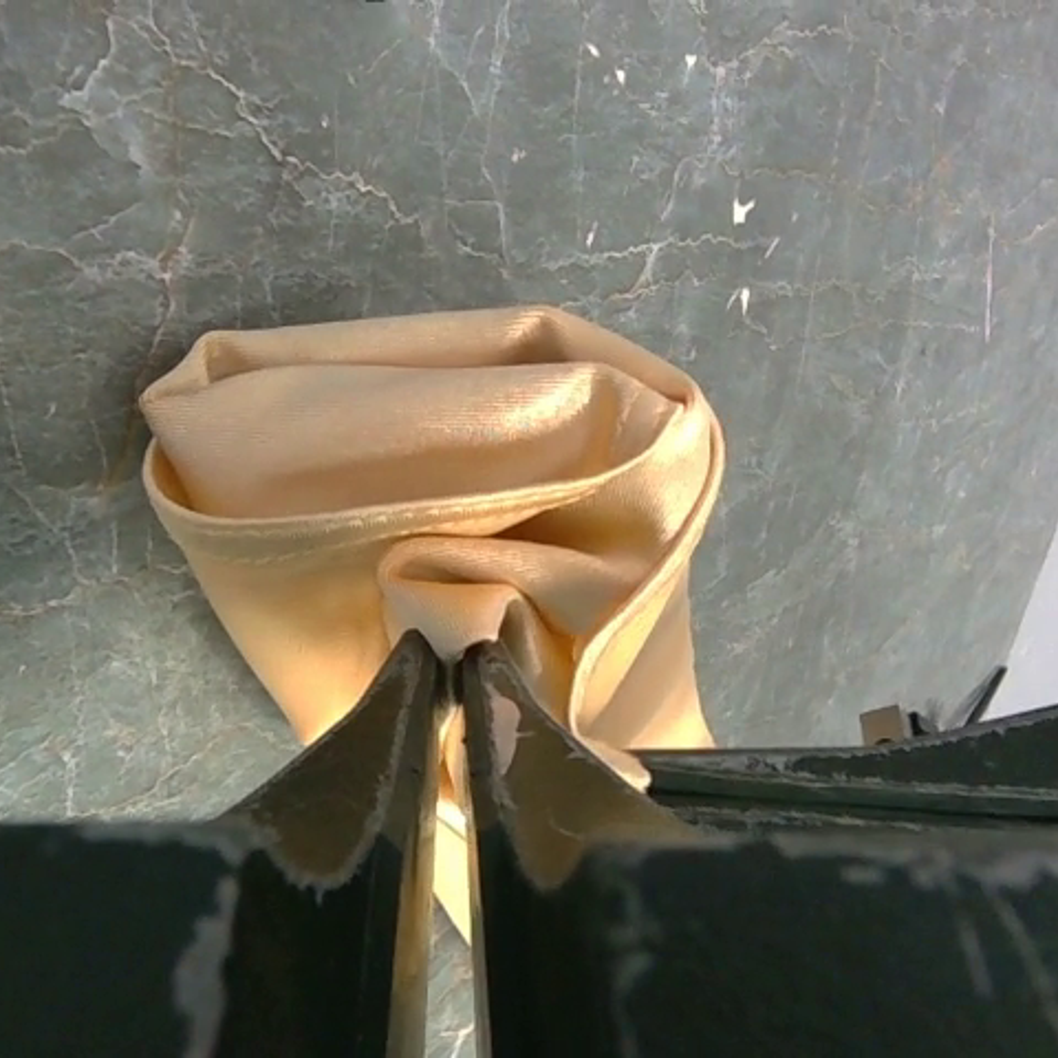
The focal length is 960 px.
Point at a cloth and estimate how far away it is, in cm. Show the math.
Position in the image: (441, 472)
Opposite edges: (167, 529), (694, 550)
Apparent size = sqrt((694 - 167)**2 + (550 - 529)**2) = 527 px
Physical size ~ 7.6 cm
Distance = focal length * physical size / apparent size = 960 * 7.6 / 527 = 13.8 cm
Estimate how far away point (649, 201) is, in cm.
21.6
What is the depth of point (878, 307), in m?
0.330
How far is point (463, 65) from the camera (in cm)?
16.5
